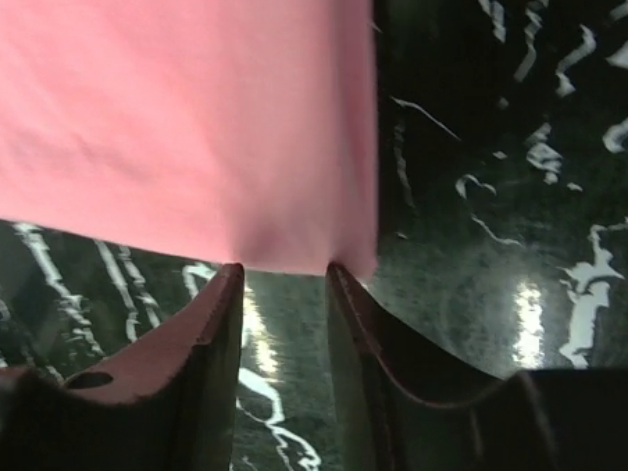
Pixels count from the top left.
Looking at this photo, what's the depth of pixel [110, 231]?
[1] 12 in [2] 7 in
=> [2]
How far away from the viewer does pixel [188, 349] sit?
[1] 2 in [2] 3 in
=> [2]
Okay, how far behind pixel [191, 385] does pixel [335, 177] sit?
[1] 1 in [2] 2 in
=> [2]
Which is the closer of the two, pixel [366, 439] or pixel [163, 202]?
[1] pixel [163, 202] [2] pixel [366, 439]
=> [2]
